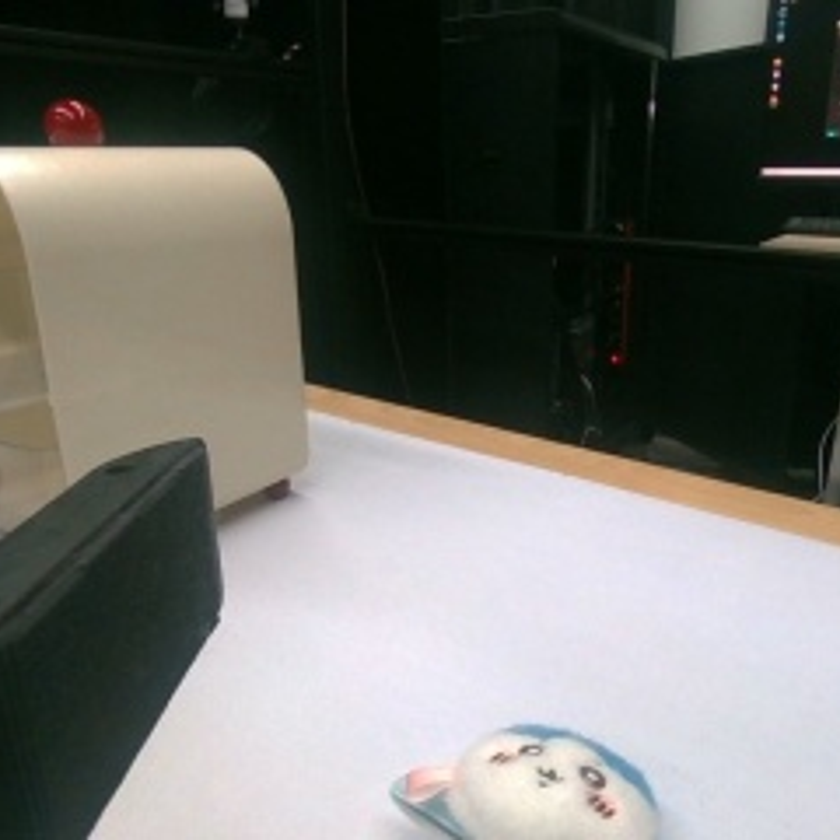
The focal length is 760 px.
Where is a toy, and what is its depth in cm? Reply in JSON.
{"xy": [533, 778], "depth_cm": 23.1}
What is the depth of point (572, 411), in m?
2.169
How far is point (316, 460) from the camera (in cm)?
55.5
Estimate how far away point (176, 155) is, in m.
0.400
